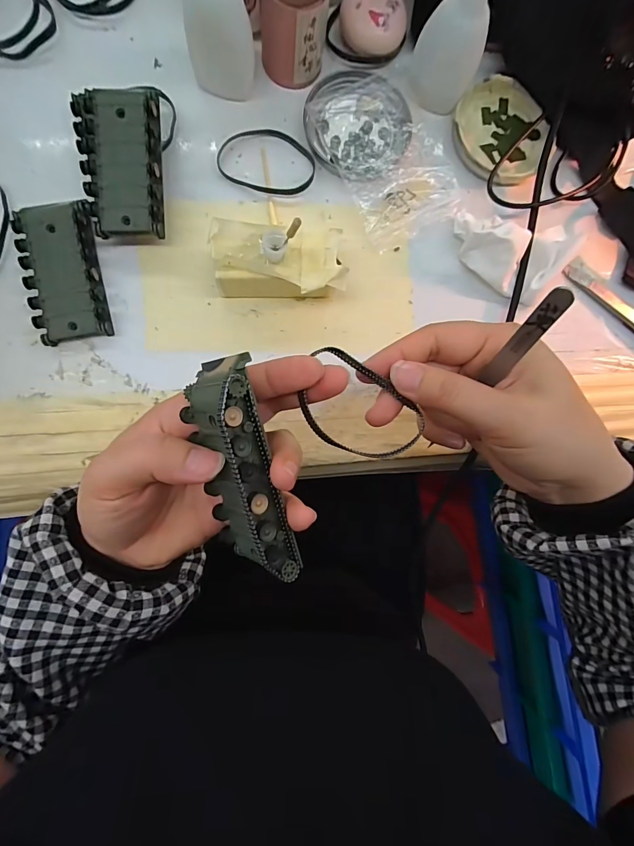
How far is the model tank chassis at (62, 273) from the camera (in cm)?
25.0
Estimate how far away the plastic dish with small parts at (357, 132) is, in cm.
27.7
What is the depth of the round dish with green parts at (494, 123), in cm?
28.9
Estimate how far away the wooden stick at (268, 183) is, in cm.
27.3
